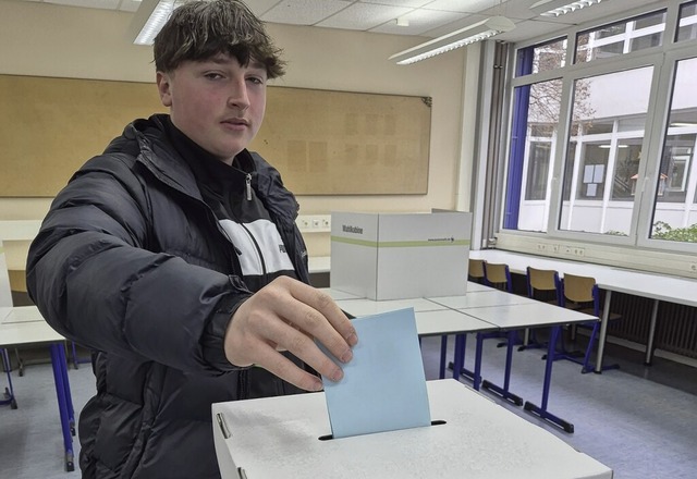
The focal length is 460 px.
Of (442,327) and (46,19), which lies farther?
(46,19)

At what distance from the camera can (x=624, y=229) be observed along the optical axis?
4.40 m

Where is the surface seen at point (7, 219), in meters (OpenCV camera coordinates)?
(-2.89, -0.17, 3.93)

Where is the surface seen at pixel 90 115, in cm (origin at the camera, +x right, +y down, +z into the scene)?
(-225, -108, 406)

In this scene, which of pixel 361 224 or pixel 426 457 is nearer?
pixel 426 457

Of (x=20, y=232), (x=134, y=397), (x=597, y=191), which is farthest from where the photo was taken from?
(x=597, y=191)

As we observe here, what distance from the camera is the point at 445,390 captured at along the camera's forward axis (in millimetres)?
744

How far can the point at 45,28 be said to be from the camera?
3.89m

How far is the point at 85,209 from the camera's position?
57 cm

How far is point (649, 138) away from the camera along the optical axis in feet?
13.5

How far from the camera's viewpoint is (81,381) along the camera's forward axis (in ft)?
11.5

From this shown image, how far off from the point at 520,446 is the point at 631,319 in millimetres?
4348

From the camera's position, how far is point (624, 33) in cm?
439

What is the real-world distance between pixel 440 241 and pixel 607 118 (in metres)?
2.98

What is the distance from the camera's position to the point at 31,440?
271 centimetres

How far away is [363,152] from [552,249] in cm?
227

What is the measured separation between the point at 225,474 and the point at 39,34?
4585 millimetres

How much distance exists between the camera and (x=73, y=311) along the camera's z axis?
0.45 meters

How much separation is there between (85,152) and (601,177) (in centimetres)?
488

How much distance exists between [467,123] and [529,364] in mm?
2771

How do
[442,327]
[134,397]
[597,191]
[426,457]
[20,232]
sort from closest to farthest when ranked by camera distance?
[426,457] → [134,397] → [442,327] → [20,232] → [597,191]

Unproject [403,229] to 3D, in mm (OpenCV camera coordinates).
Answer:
(316, -59, 2668)

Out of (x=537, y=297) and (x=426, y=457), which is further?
(x=537, y=297)
